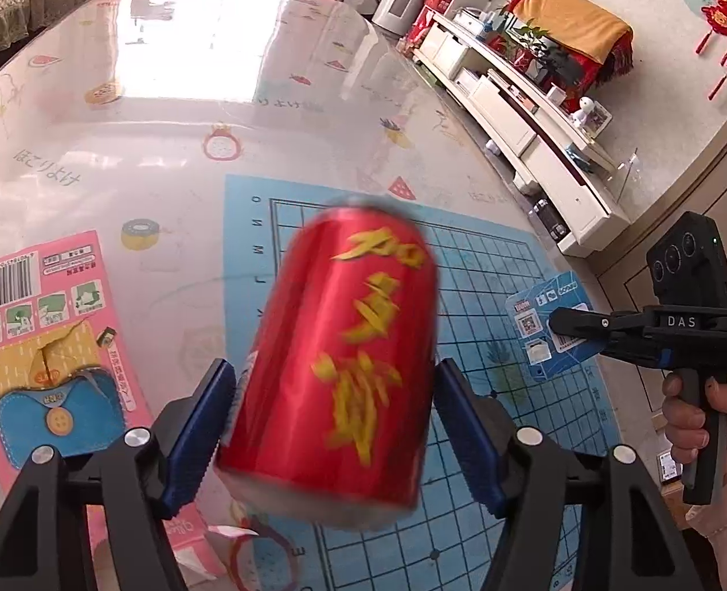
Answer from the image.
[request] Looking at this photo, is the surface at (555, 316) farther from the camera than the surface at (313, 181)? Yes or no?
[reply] No
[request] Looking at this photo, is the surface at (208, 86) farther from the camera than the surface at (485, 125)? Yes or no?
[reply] No
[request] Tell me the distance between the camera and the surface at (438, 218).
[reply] ~32.7 cm
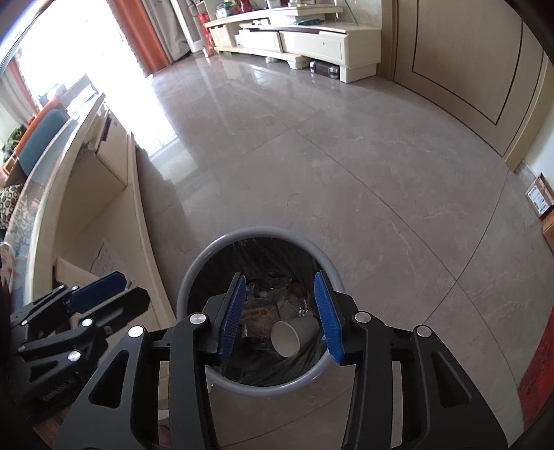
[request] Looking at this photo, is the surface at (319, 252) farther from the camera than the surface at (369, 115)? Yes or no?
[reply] No
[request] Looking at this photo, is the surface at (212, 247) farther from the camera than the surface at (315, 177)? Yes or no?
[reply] No
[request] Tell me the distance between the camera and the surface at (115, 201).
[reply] ~63.2 cm
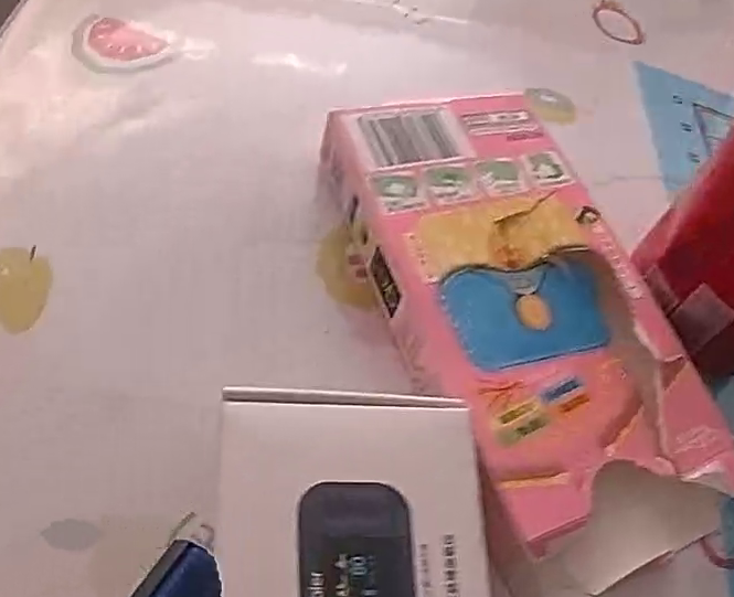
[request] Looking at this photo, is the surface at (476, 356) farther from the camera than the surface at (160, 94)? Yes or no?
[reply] No
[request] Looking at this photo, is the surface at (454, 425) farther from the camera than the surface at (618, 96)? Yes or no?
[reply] No
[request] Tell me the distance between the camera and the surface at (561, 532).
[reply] ~17.5 cm
